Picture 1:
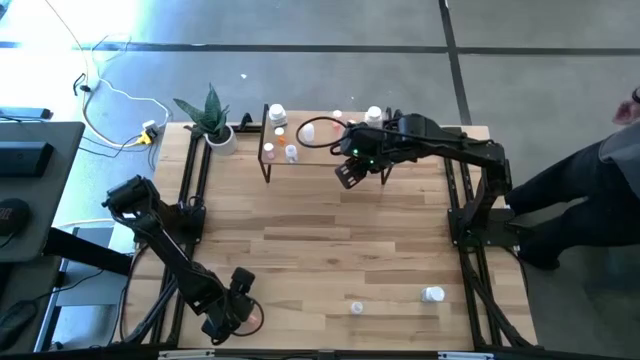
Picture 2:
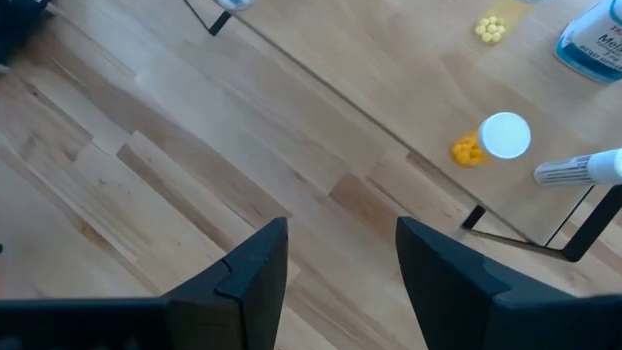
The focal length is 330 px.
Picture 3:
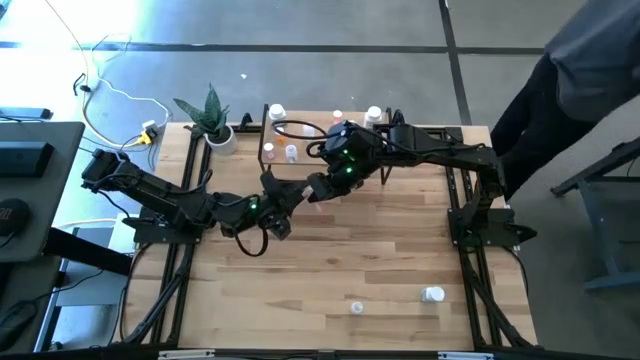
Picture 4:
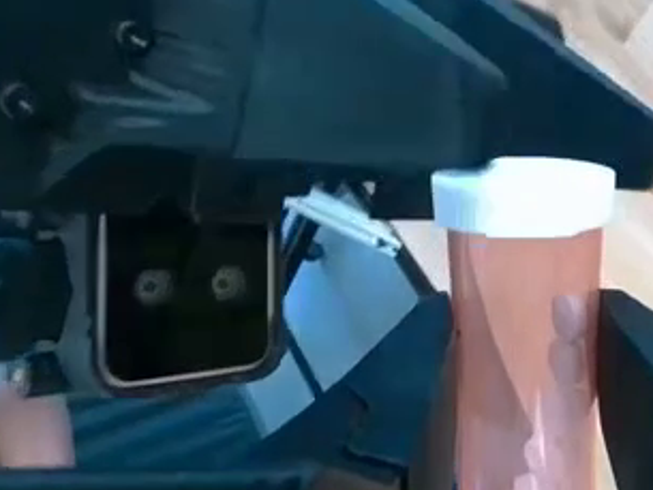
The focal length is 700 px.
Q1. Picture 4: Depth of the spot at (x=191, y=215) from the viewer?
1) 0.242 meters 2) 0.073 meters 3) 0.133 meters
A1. 3)

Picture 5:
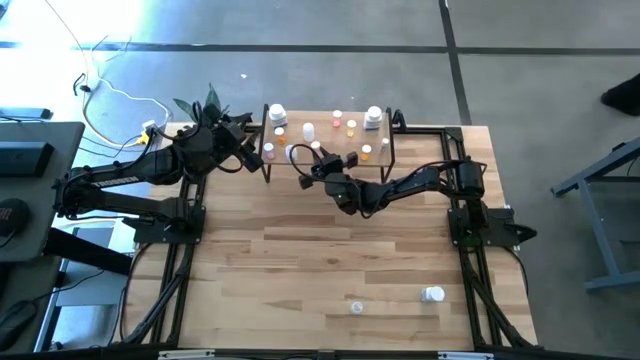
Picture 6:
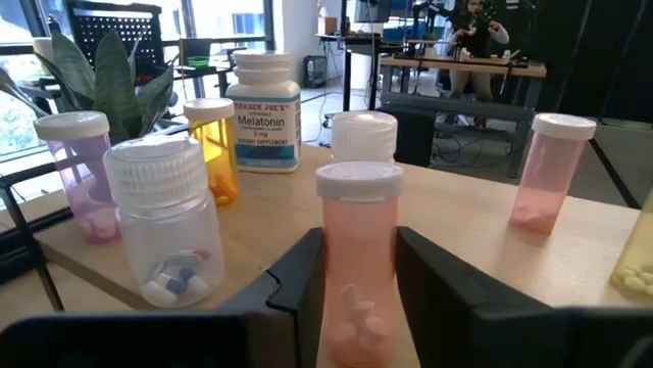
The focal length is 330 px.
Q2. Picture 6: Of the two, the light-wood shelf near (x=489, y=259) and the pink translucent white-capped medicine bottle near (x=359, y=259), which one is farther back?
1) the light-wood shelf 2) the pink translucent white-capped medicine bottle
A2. 1)

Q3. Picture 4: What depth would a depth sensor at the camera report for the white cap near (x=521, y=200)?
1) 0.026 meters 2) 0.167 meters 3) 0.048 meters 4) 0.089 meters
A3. 4)

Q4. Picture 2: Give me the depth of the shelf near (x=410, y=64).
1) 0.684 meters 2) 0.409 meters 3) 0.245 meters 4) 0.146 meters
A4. 3)

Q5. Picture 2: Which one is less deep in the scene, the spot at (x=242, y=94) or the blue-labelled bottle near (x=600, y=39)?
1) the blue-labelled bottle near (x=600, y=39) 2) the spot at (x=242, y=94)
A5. 1)

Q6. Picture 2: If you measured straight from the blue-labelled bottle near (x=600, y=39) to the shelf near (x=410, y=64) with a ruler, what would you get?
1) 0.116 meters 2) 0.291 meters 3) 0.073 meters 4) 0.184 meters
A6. 1)

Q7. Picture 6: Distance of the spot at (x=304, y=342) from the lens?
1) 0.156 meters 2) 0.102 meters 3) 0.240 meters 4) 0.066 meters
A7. 4)

